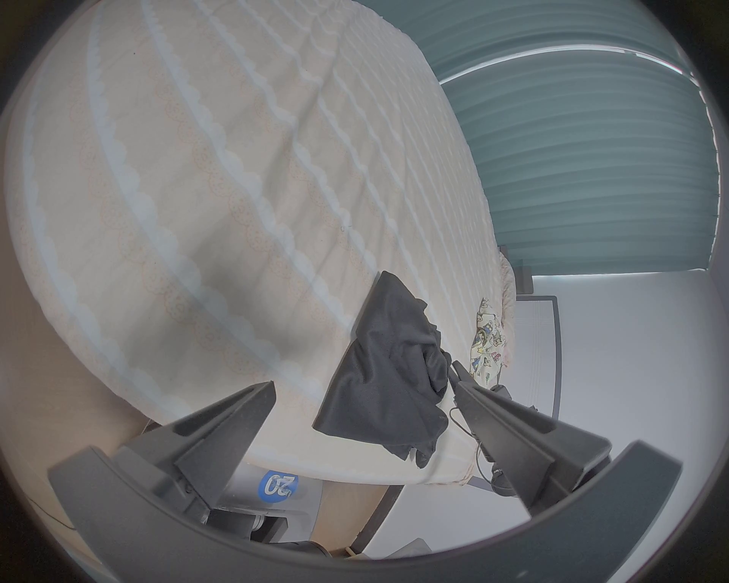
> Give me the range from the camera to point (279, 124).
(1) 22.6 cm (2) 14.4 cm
(2)
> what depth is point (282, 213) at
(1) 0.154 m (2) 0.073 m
(1)
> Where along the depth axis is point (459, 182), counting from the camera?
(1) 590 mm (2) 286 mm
(1)
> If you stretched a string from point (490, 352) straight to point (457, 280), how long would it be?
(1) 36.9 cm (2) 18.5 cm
(1)
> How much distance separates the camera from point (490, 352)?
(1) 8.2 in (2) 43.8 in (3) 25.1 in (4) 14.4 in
(3)
